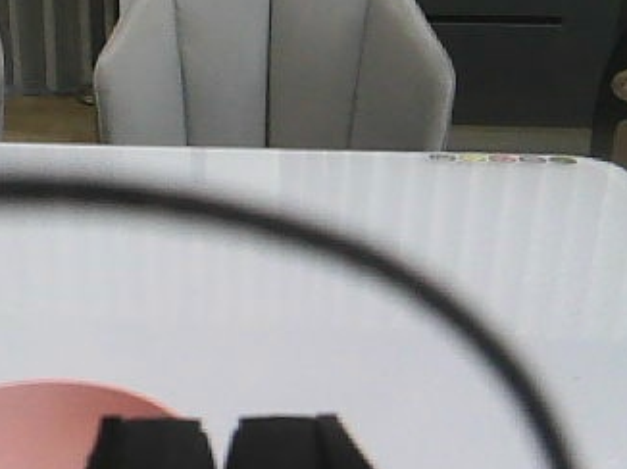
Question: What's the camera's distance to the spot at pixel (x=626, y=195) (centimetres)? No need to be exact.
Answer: about 84 cm

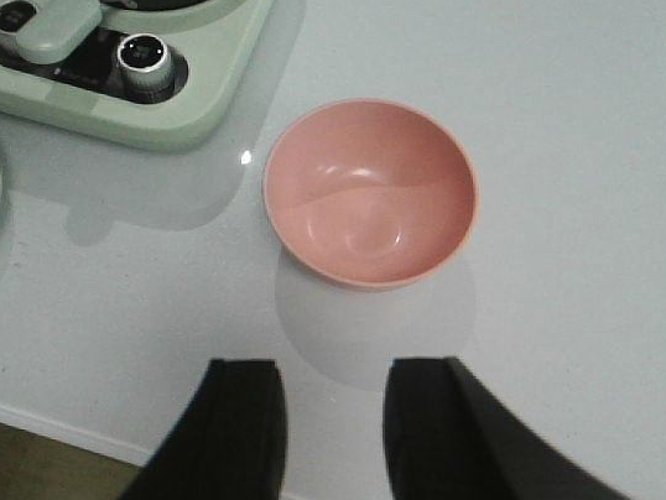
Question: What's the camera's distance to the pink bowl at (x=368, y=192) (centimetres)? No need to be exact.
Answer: about 42 cm

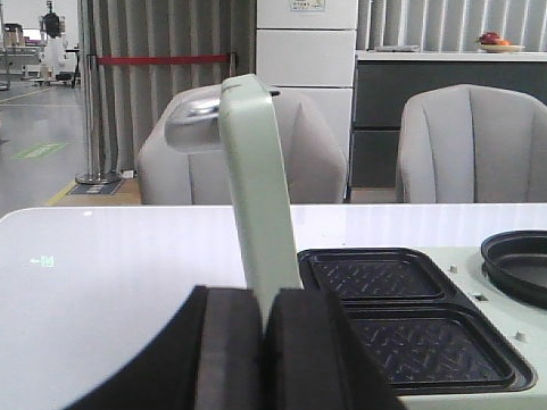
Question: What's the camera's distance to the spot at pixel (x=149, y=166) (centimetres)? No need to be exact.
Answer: about 126 cm

